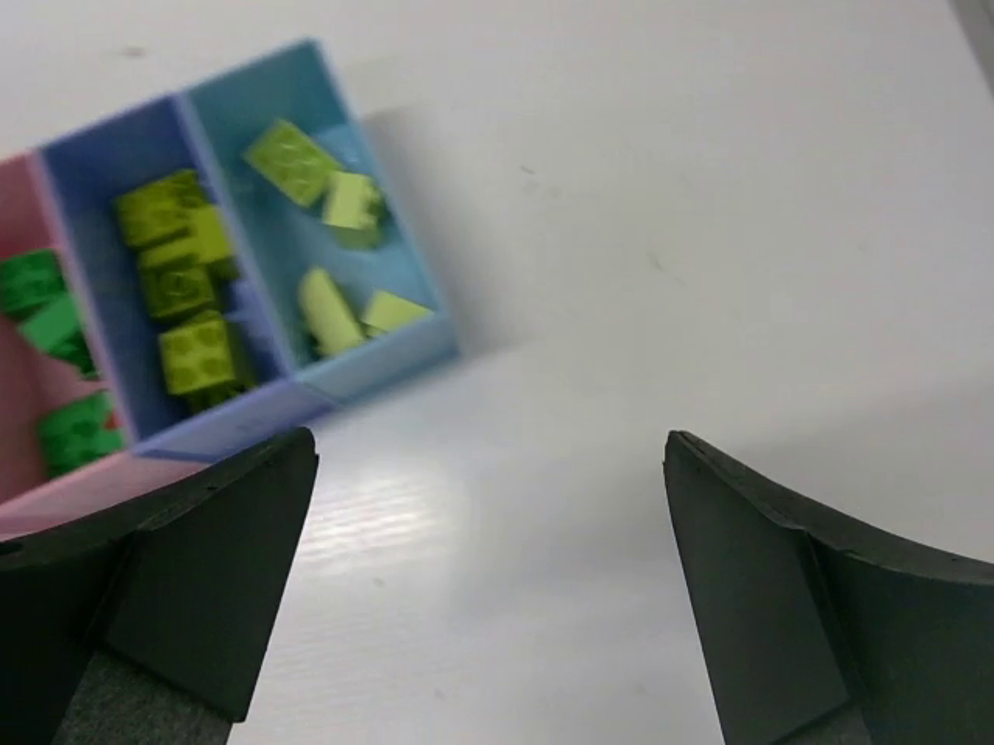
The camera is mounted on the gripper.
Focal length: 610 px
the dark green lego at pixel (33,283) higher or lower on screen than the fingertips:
Higher.
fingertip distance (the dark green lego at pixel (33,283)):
13 in.
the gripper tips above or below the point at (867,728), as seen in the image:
Above.
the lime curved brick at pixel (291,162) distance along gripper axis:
9 in.
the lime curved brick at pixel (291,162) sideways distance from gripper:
Left 5 in.
